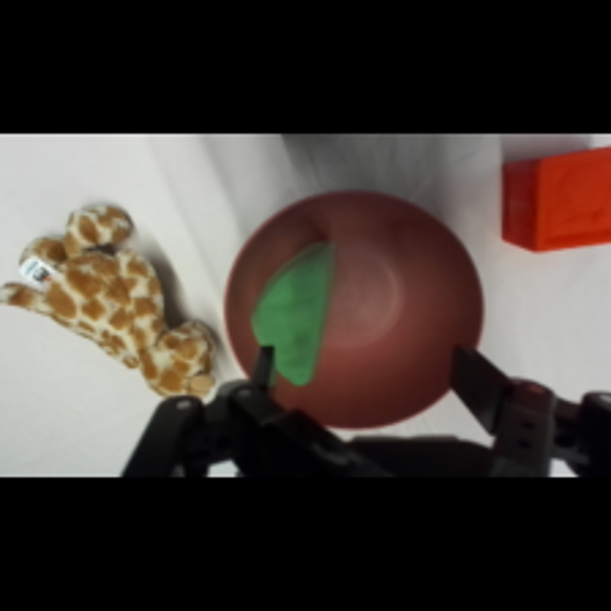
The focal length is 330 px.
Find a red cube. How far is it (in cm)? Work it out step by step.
Position in the image: (557, 203)
Edge pixels: (556, 156), (556, 249)
Span in pixels = 249 − 156 = 93 px
True span ≈ 5.4 cm
Depth = focal length × true span / span in pixels = 330 × 5.4 / 93 = 19.2 cm
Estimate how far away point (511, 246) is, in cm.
25.2
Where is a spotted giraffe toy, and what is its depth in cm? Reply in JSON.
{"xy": [115, 304], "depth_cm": 26.2}
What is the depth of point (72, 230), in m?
0.267
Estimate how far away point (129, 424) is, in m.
0.371
